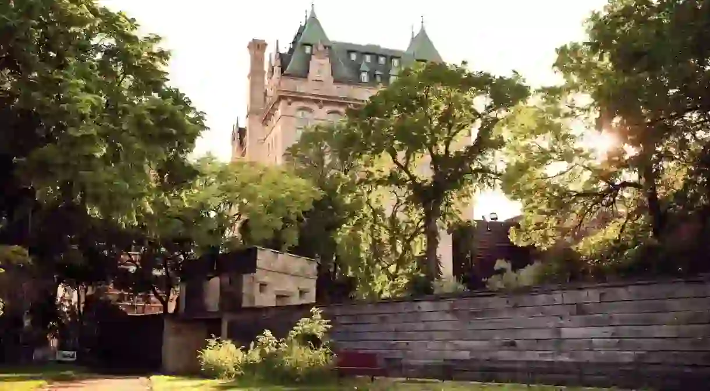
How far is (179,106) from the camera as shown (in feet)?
96.8

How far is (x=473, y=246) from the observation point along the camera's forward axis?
48844 mm

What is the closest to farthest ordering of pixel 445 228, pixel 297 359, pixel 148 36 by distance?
pixel 297 359
pixel 148 36
pixel 445 228

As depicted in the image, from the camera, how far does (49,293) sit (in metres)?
32.5

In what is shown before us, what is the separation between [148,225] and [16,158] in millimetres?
8178

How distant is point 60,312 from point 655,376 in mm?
35873

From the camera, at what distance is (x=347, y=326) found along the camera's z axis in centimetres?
2486

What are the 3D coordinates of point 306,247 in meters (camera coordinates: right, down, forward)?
(-3.04, 3.28, 45.69)

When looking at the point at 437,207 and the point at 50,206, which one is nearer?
the point at 50,206

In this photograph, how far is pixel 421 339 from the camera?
885 inches

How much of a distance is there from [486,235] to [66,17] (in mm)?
35778

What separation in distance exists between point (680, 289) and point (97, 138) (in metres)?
17.2

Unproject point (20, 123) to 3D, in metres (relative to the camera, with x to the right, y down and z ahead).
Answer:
(-11.19, -2.40, 24.42)

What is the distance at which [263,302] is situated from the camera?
32.6 m

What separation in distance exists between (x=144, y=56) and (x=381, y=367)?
1603cm

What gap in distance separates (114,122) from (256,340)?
9422mm

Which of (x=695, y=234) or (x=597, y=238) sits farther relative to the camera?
(x=597, y=238)

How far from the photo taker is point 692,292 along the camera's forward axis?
15.6 metres

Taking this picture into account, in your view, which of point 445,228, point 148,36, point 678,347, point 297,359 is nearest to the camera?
point 678,347

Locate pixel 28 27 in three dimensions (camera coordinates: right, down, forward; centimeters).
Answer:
(-1019, -524, 2280)

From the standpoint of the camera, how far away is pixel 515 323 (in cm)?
1959

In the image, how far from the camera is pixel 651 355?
16.4m

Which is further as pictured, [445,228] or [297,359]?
[445,228]
